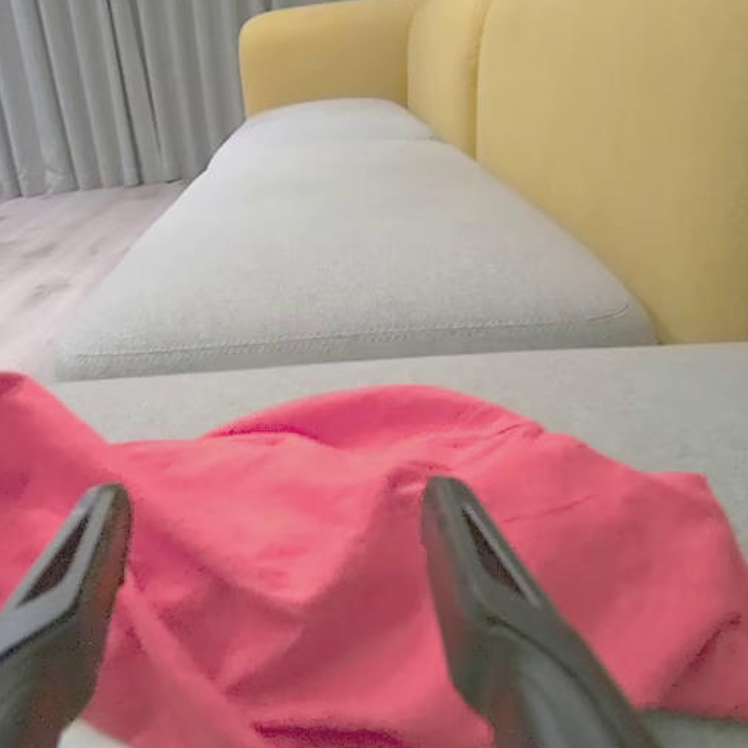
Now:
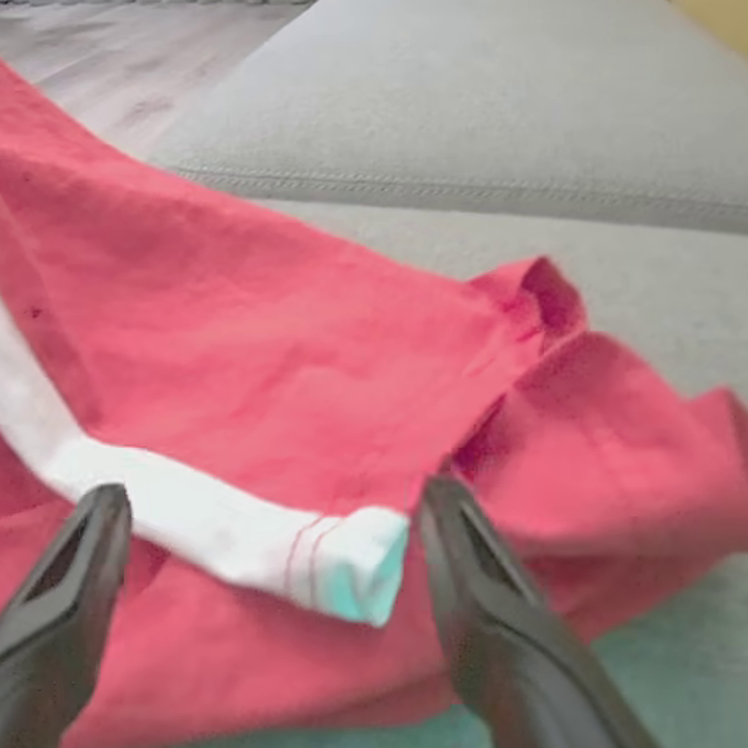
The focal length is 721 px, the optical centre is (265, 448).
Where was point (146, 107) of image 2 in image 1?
[45, 288]
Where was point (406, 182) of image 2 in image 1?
[267, 343]
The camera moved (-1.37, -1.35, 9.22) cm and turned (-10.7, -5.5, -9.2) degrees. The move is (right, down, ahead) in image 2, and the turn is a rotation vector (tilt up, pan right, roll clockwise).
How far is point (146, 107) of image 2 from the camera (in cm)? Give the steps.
In image 1: (45, 288)
Lens distortion: small
Corrected for the turn = (45, 288) rotated by (10.7, 5.5, 9.2) degrees = (147, 115)
Parallax in y = 115 - 107 = 8 px, too small to triangulate
Depth by eye ≈ 191.3 cm
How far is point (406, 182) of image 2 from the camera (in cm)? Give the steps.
In image 1: (267, 343)
Lens distortion: small
Corrected for the turn = (267, 343) rotated by (10.7, 5.5, 9.2) degrees = (367, 207)
Parallax in x = 367 - 406 = -39 px
Pixels from centre = 367 - 265 = 102 px
Depth = (focal length · move right - pixels from centre · move ahead) / parallax = (721 · (-1.37) - 102 · 9.22) / (-39) = (-987.77 - 940.44) / (-39) = -1928.21 / (-39) = 49.4 cm
